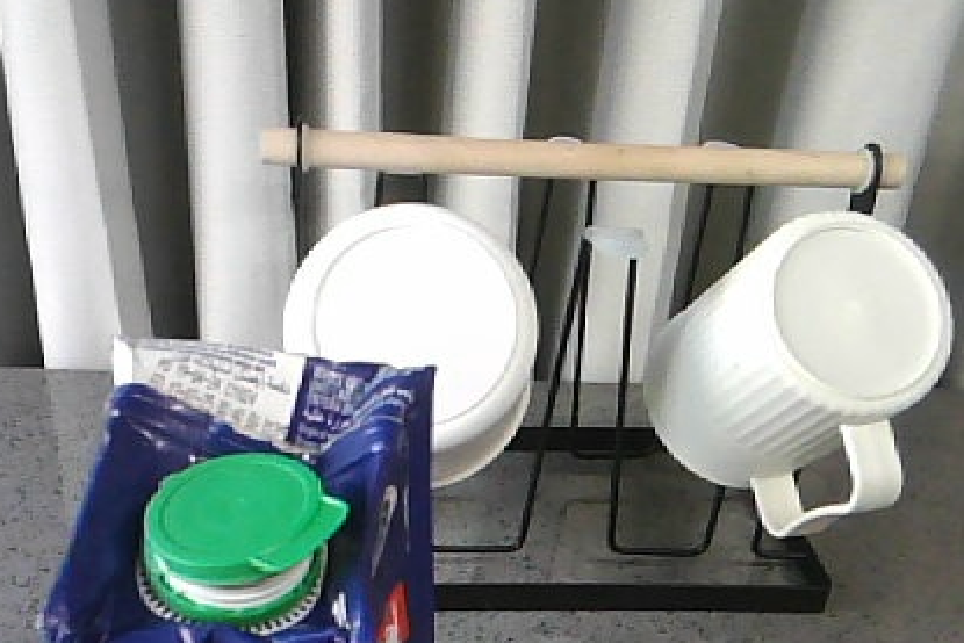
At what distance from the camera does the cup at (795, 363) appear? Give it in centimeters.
The depth is 37.8cm.

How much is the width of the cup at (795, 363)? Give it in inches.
Somewhere near 4.5in.

